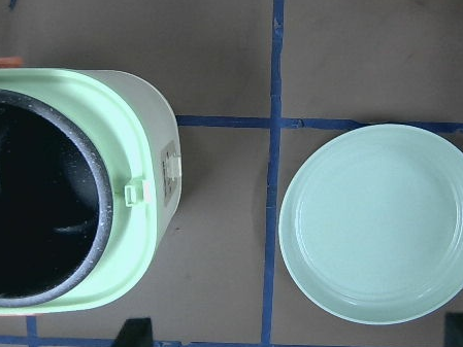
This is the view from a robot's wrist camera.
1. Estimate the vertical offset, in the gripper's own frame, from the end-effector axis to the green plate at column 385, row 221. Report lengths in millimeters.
You'd move 40 millimeters down.
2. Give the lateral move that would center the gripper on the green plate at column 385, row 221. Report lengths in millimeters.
About 111 millimeters to the right, I think.
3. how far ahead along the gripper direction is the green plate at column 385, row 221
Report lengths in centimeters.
31.2 centimeters along the approach axis.
